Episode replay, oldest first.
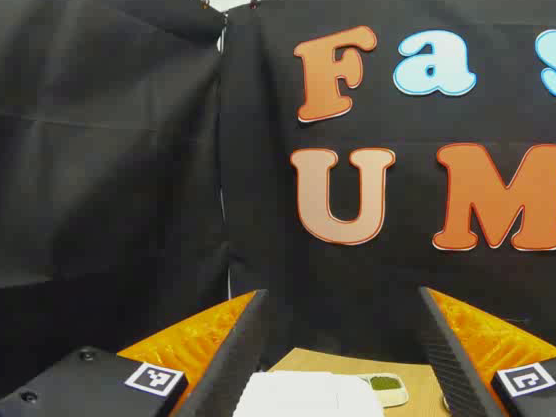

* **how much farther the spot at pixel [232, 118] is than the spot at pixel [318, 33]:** 8 inches
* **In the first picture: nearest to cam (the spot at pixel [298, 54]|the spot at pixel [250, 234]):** the spot at pixel [298, 54]
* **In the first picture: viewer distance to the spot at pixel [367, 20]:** 32 inches
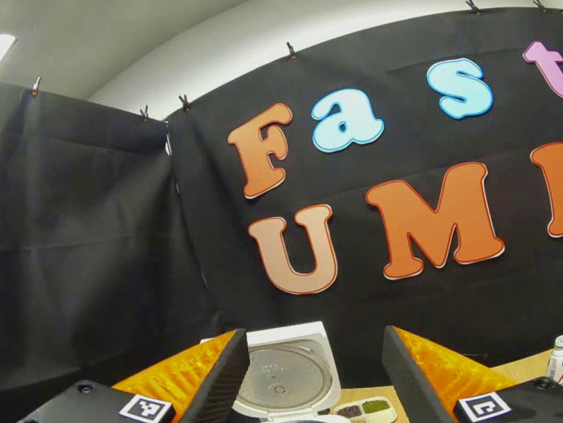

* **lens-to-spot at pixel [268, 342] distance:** 17 inches
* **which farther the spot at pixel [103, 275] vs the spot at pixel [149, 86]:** the spot at pixel [149, 86]
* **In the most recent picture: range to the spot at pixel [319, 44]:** 36 inches
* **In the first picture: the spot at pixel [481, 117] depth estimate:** 26 inches
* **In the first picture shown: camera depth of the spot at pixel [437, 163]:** 29 inches
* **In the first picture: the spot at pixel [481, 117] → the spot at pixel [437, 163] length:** 7 inches
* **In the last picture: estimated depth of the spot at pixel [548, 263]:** 20 inches
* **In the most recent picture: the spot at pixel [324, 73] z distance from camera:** 35 inches
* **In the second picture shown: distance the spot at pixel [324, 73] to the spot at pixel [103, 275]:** 41 inches
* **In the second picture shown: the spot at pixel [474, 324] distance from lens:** 24 inches
